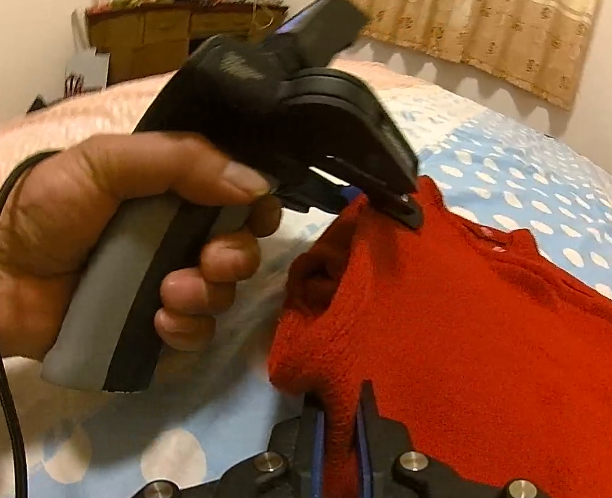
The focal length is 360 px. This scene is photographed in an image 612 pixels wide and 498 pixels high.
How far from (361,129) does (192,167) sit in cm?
5.7

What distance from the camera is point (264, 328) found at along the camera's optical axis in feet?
0.588

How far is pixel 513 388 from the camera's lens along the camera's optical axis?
0.150 m

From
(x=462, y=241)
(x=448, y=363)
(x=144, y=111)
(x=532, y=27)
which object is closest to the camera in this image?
(x=448, y=363)

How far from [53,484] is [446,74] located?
7.239ft

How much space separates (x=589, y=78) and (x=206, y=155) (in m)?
2.129

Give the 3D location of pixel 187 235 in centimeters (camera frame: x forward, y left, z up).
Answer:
(12.0, 4.1, 0.6)

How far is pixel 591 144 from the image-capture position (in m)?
1.431

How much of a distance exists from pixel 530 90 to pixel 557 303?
184.3 centimetres

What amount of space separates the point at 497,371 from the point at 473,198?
0.256 m

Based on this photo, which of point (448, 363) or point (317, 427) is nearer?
point (317, 427)

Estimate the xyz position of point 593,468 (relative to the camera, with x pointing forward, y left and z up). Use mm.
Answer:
(111, -147, -107)

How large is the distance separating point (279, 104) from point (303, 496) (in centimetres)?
11.1

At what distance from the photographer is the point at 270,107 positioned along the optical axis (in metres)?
0.110

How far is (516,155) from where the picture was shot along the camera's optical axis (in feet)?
1.969

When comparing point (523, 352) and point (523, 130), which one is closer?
point (523, 352)

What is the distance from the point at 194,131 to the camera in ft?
0.364

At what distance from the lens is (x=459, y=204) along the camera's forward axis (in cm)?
34.3

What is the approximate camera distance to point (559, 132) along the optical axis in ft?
5.033

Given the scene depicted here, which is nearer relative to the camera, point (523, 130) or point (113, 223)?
point (113, 223)

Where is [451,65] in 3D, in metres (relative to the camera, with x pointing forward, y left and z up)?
(1.733, -0.796, 1.083)

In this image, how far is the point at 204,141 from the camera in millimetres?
109

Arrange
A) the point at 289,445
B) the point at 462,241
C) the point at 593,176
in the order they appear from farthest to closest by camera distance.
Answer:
the point at 593,176 > the point at 462,241 > the point at 289,445
